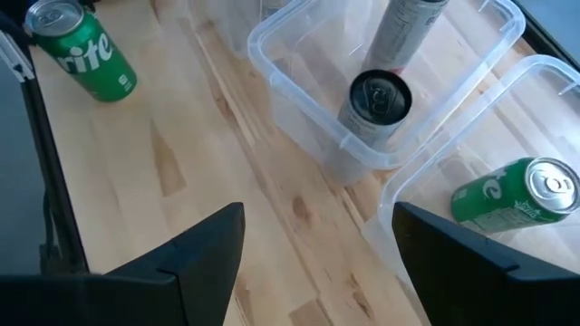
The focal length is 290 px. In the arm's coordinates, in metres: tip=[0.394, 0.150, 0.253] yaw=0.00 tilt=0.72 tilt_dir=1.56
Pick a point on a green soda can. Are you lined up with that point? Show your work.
Green soda can: pixel (69, 34)
Where the gripper would land if it went straight down: (301, 255)
Error right in the image ≈ -0.244 m
Error up in the image ≈ 0.208 m
Image right, in the arm's axes = (cos(yaw), sin(yaw)) = (cos(0.00), sin(0.00)) = (1.000, 0.000)
Image up, in the arm's axes = (-sin(yaw), cos(yaw)) = (0.000, 1.000)
Move = error right × image right + error up × image up = -0.244 × (1.000, 0.000) + 0.208 × (0.000, 1.000) = (-0.244, 0.208) m
New position = tip + move = (0.394, 0.150) + (-0.244, 0.208) = (0.150, 0.358) m
Length of the move = √((-0.244)² + 0.208²) = 0.321 m
Lined up (within 0.02 m)? 0.321 ≥ 0.02, so no
